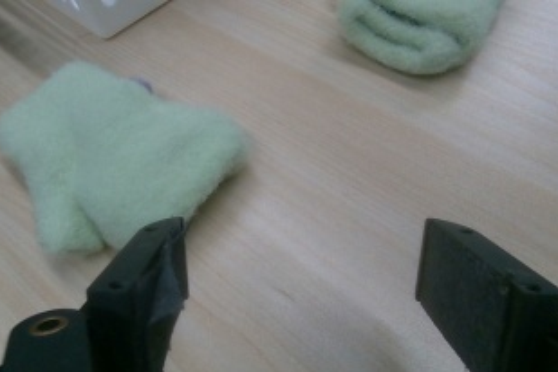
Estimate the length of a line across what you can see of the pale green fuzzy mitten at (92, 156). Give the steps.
Real size ≈ 7.7 cm
Edge pixels: (28, 185), (202, 109)
Size in pixels = √((202 - 28)² + (185 - 109)²) = 190 px
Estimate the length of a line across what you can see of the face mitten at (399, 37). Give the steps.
Real size ≈ 6.2 cm
Edge pixels: (345, 37), (484, 37)
Size in pixels = 484 - 345 = 139 px
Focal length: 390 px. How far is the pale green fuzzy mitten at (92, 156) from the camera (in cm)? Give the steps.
Depth = focal length · real size / size in pixels = 390 · 7.7 / 190 = 15.8 cm
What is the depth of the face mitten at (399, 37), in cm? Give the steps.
Depth = focal length · real size / size in pixels = 390 · 6.2 / 139 = 17.4 cm
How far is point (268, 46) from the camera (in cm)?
21.4
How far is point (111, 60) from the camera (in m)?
0.224
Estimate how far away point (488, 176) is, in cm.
15.7
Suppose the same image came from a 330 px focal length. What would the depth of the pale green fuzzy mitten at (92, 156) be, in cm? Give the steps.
Depth = focal length · real size / size in pixels = 330 · 7.7 / 190 = 13.4 cm
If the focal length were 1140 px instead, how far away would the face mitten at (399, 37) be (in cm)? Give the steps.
Depth = focal length · real size / size in pixels = 1140 · 6.2 / 139 = 50.8 cm
